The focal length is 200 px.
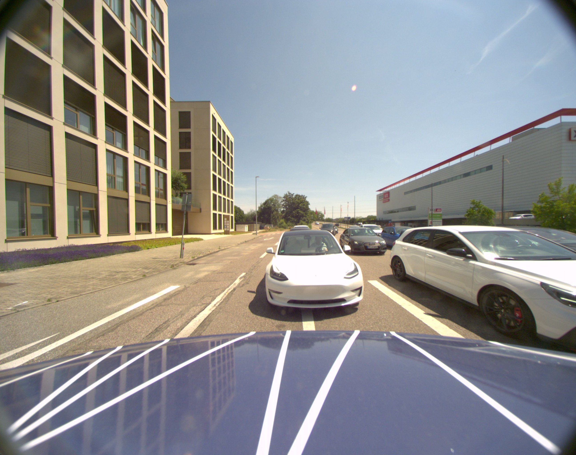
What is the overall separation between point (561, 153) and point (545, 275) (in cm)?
8255

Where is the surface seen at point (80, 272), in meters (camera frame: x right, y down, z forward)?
(-8.22, 1.66, 7.95)

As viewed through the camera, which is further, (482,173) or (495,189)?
(482,173)

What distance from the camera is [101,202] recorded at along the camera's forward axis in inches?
583

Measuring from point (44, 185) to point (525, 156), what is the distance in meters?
96.2

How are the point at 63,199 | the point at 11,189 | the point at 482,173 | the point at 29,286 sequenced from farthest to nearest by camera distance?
the point at 482,173, the point at 63,199, the point at 11,189, the point at 29,286

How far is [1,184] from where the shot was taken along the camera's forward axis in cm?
973

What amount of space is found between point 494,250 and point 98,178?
2109cm

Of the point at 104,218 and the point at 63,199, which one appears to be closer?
the point at 63,199

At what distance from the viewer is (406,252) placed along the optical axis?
4985 mm

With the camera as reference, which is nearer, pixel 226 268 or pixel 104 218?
pixel 226 268

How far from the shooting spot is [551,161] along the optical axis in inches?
2057

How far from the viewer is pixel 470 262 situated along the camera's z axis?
3253 mm

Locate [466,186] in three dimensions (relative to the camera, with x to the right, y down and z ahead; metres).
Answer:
(69.09, -16.72, 78.91)

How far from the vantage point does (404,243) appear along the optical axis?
532 centimetres

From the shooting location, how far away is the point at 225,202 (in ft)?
140

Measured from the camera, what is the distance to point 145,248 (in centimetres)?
1453

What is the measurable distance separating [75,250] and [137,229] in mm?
7130

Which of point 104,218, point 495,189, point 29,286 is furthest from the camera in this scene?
point 495,189

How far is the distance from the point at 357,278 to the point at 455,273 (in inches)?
62.8

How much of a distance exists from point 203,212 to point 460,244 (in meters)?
36.5

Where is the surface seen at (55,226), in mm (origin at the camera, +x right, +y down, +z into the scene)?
(-13802, -183, 11967)

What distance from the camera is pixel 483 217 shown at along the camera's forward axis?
36.6 m
